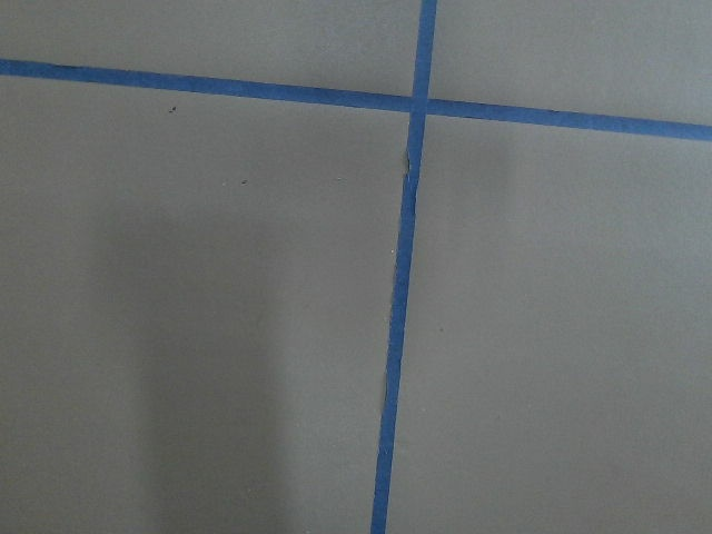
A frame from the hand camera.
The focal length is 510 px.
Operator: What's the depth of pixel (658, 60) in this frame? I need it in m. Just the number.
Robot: 0.338
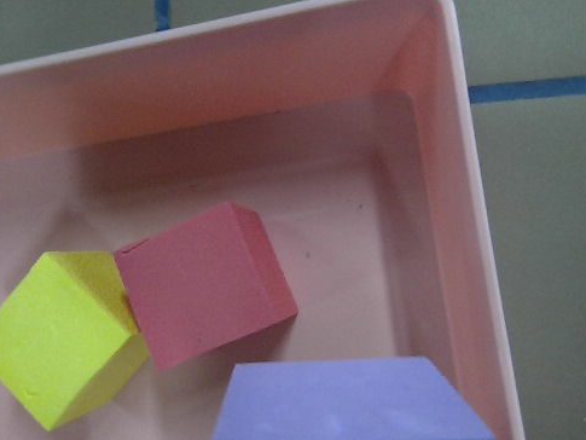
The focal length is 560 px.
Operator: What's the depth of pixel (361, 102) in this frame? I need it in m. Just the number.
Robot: 0.312
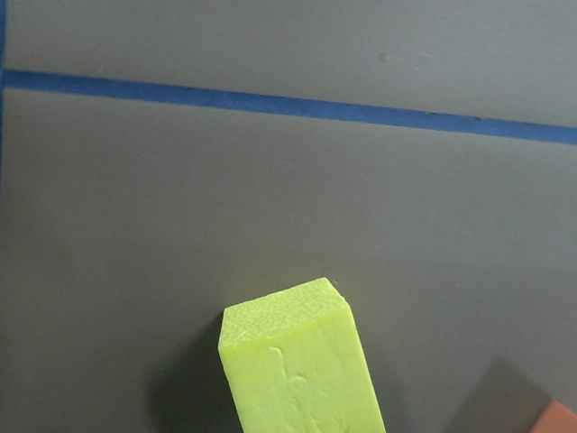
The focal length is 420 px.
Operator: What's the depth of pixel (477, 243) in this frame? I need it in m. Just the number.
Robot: 0.247
